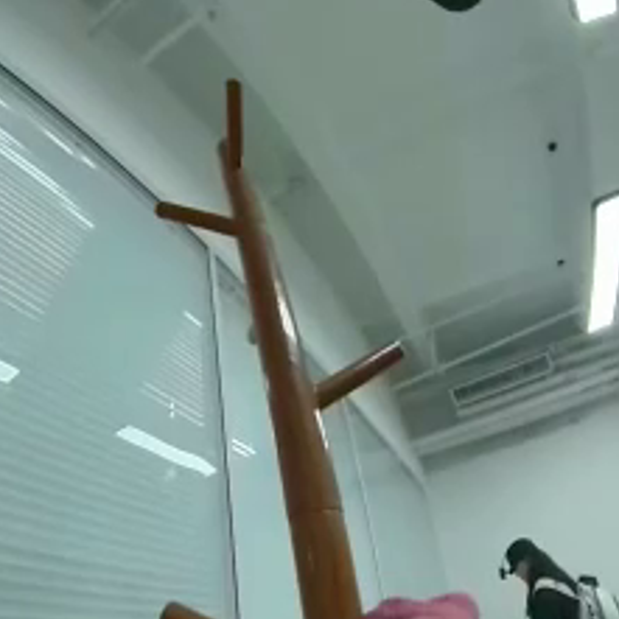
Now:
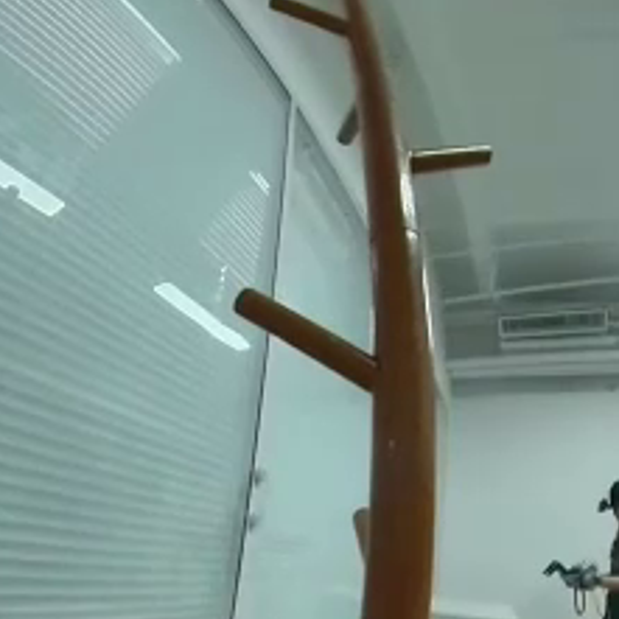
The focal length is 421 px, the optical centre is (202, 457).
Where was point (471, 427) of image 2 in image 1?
[449, 497]
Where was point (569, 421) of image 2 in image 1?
[540, 466]
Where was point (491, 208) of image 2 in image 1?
[417, 291]
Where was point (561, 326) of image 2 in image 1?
[509, 379]
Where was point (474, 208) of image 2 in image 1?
[401, 297]
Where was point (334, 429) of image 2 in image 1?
hidden
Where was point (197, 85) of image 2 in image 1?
[118, 248]
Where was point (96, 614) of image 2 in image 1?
out of view
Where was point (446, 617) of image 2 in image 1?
out of view
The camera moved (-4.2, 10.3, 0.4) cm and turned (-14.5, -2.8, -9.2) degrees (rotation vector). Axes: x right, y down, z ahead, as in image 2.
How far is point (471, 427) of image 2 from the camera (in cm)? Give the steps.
In image 1: (449, 497)
Lens distortion: too large to triangulate
Depth ≈ 329.0 cm
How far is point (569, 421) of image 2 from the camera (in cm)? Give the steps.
In image 1: (540, 466)
Lens distortion: too large to triangulate
Depth ≈ 282.4 cm
